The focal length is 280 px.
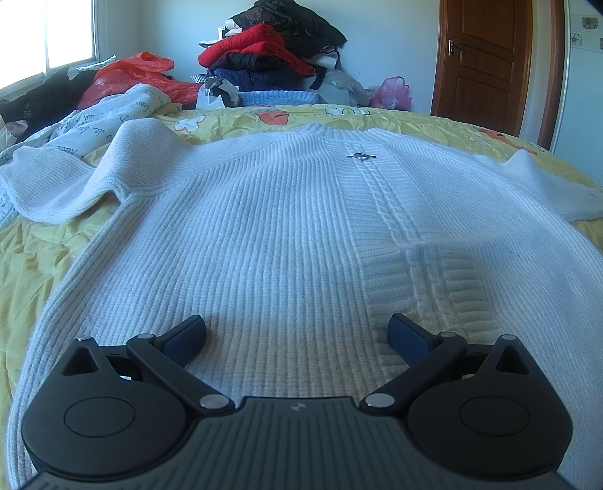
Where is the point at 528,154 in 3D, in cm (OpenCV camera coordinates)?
(36.3, -15.3, 31.6)

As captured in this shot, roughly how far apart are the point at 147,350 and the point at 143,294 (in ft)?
0.280

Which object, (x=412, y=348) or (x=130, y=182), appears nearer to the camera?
(x=412, y=348)

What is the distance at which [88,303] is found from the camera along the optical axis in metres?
0.141

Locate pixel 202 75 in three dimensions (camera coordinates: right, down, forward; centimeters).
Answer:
(-58.3, -108.6, 143.0)

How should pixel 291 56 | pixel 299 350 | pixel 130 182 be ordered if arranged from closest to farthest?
pixel 299 350
pixel 130 182
pixel 291 56

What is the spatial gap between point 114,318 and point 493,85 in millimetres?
2629

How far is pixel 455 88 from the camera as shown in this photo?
5.595 feet

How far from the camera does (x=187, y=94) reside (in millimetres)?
705

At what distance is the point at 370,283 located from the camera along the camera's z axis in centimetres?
16.4

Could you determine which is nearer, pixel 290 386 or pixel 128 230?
pixel 290 386

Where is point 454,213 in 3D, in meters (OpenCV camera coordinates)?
(0.146, -0.036, 0.234)

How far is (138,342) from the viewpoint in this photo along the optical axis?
8.5 centimetres

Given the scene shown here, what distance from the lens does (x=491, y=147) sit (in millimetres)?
432

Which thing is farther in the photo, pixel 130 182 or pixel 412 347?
pixel 130 182

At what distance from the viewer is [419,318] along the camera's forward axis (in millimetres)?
144

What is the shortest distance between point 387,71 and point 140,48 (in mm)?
2250

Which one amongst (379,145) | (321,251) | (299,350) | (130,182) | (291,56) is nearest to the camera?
(299,350)

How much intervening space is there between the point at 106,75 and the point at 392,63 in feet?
6.367

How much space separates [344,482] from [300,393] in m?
0.080

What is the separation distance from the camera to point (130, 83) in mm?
647

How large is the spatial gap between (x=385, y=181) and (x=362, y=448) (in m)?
0.274

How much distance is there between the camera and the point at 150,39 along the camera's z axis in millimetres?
1810
